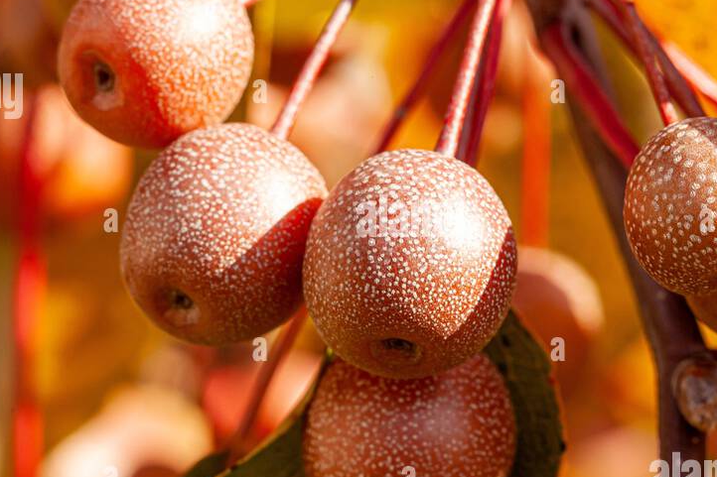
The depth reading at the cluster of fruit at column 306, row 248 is 105 millimeters.
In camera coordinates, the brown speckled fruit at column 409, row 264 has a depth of 100 millimeters.
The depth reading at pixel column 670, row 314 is 115 millimeters.
